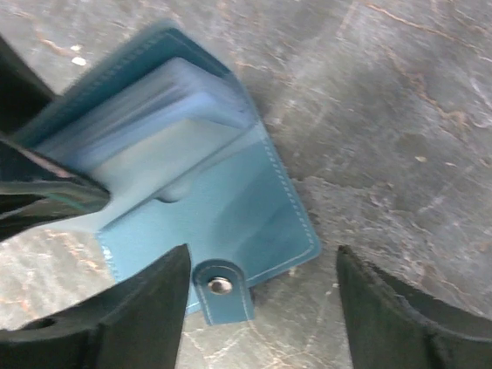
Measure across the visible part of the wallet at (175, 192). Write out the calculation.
True span ≈ 11.0 cm
Edge pixels: (80, 79), (253, 284)
Span in the image = √((253 - 80)² + (284 - 79)²) = 268 px
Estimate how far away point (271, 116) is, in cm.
17.9
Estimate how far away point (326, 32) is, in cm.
17.3
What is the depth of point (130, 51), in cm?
11.6
